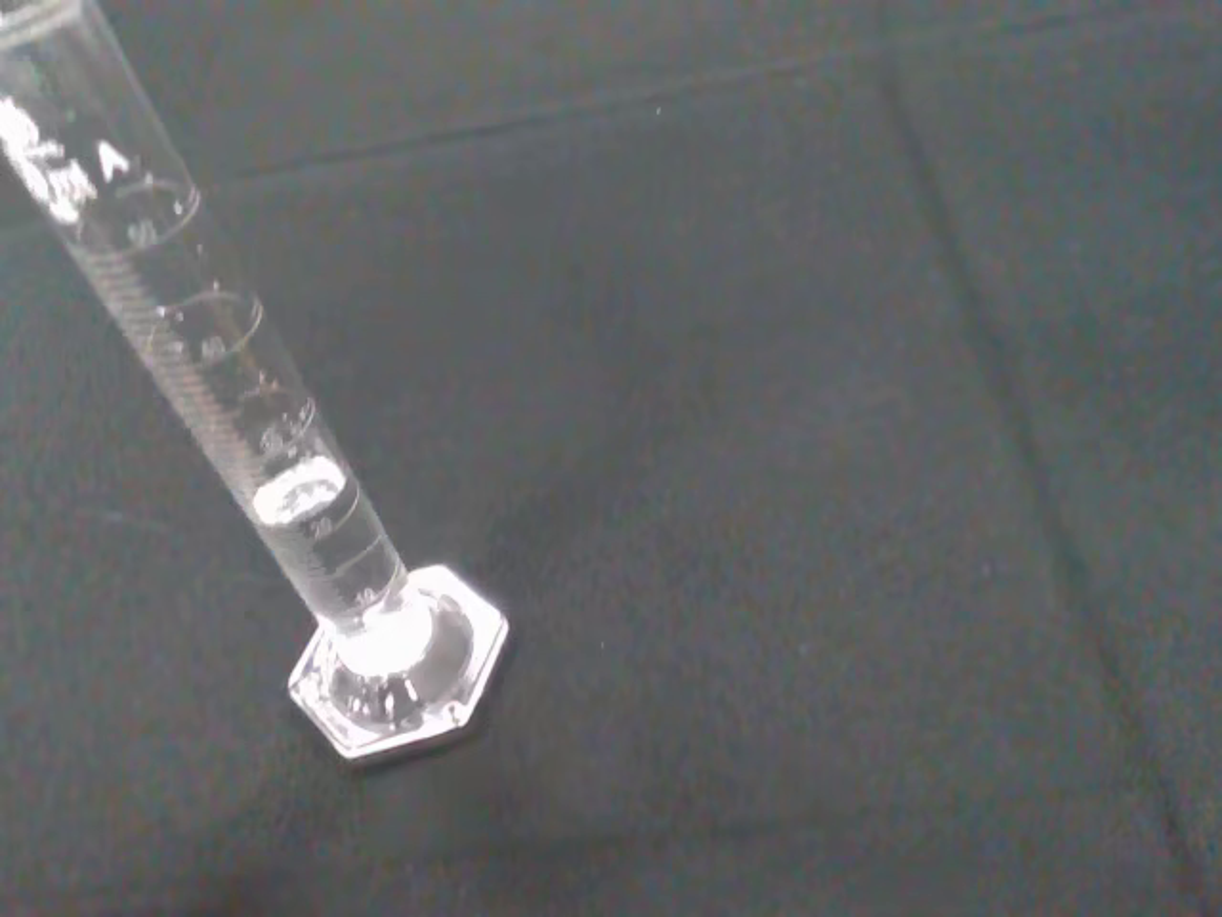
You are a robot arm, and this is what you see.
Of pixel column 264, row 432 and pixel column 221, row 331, pixel column 264, row 432 is lower.
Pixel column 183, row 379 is 12.1cm above the work surface.
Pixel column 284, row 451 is 9.4cm above the work surface.
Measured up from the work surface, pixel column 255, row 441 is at 10.0cm.
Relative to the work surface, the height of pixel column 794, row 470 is 0.0cm.
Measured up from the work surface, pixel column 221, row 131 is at 0.0cm.
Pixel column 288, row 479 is 8.6cm above the work surface.
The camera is 25.9cm above the work surface.
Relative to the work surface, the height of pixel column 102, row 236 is 15.6cm.
